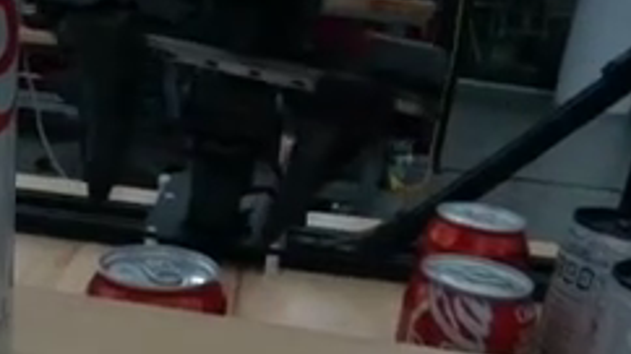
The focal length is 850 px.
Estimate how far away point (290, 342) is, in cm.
28.2
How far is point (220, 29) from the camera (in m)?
0.36
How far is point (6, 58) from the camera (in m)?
0.19
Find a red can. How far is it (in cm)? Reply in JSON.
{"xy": [470, 308], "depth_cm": 38.7}
